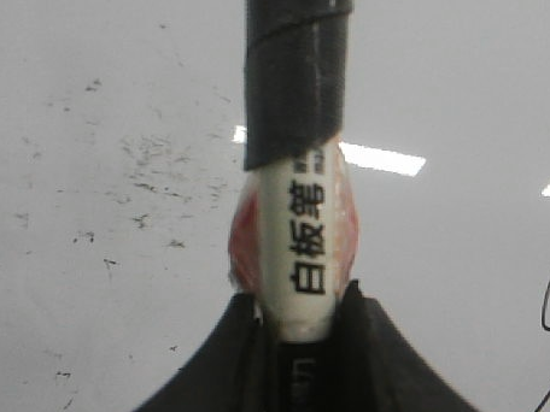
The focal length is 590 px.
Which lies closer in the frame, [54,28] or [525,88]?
[54,28]

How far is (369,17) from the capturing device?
284 millimetres

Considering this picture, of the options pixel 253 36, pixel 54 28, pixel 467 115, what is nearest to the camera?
pixel 253 36

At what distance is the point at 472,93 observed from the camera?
0.969 ft

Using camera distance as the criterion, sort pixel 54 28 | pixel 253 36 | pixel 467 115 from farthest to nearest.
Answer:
pixel 467 115, pixel 54 28, pixel 253 36

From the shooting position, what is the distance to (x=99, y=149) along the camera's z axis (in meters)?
0.27

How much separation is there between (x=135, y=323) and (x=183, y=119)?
0.10 metres

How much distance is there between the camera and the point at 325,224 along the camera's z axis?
0.11m

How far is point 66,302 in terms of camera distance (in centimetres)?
27.5

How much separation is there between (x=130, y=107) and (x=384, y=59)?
12.2 cm

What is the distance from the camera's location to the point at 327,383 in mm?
108

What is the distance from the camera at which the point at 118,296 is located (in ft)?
0.91

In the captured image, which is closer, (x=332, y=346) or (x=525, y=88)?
(x=332, y=346)

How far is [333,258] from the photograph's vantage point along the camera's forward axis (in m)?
0.11

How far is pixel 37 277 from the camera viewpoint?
273mm

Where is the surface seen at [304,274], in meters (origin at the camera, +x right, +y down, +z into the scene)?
(0.005, 0.012, 0.107)

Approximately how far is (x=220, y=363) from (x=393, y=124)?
22.0cm

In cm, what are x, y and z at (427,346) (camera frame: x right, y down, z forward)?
(7.9, 7.3, 30.3)

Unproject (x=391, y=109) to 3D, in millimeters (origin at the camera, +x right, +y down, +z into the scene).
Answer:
(58, -48, 290)

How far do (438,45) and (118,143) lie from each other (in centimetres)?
16.1

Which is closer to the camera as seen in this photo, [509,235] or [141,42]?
[141,42]

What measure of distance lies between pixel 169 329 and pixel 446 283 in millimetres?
141

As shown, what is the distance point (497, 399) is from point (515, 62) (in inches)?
6.97
